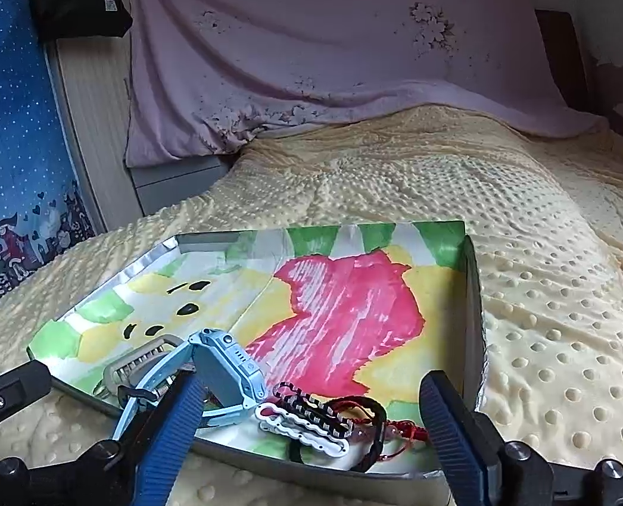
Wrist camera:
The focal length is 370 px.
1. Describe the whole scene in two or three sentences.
A shallow open box with a brightly painted inside rests on a bed with a bumpy, pale yellow cover. Inside the box are a light blue watch-like item, a grey item and a few cords or bands in black, white and red. A pinkish-purple floral cloth hangs behind, and black and blue gripper fingers show at the bottom of the view.
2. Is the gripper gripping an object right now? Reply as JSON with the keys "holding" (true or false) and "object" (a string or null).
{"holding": false, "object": null}
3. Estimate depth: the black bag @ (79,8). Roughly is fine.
The distance from the camera to the black bag @ (79,8) is 841 mm.
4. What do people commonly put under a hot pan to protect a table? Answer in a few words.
A trivet or heatproof mat
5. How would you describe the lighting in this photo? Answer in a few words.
Soft and fairly dim indoor light
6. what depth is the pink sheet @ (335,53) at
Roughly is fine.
The pink sheet @ (335,53) sits 1296 mm from the camera.
